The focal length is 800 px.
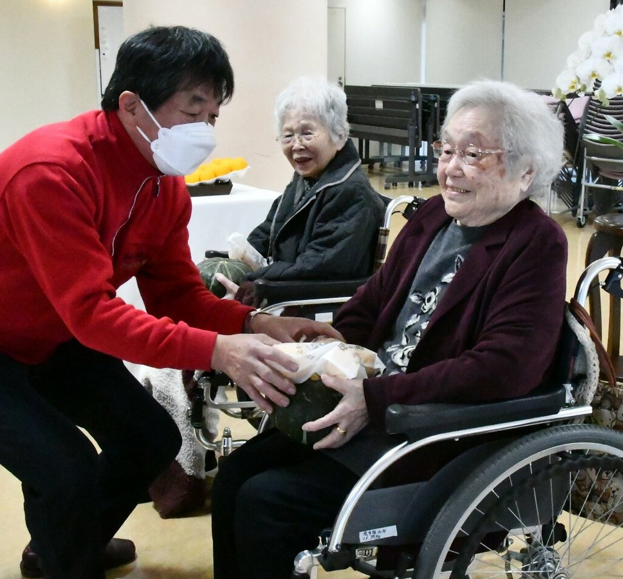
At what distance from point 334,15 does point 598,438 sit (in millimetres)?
11520

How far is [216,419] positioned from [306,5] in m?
2.39

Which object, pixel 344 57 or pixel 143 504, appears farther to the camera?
pixel 344 57

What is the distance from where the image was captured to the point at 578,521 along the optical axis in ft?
7.10

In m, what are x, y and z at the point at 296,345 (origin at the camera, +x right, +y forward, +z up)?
(-0.03, 1.49, -0.10)

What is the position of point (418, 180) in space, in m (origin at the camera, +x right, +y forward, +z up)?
(1.19, 8.89, 1.21)

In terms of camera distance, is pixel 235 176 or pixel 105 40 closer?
pixel 235 176

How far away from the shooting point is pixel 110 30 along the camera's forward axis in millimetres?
9552

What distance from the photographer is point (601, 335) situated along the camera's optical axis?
3.60 meters

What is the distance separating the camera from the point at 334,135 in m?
2.45

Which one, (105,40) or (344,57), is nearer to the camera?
(105,40)

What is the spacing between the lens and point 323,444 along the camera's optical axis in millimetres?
1403

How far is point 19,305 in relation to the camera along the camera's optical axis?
152 cm

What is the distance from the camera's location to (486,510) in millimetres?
1291

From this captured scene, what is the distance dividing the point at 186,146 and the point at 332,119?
38.5 inches

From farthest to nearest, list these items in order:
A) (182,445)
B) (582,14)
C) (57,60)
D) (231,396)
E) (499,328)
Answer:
(582,14) > (57,60) > (231,396) > (182,445) > (499,328)

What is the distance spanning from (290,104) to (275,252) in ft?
1.52

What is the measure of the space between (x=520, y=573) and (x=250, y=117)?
120 inches

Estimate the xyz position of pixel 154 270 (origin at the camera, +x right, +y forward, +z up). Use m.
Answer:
(-0.36, 1.83, 0.04)

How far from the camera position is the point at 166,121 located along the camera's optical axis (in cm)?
151

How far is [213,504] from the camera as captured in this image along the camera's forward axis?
158 centimetres

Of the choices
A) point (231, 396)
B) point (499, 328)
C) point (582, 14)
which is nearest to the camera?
point (499, 328)

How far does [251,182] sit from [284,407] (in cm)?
277
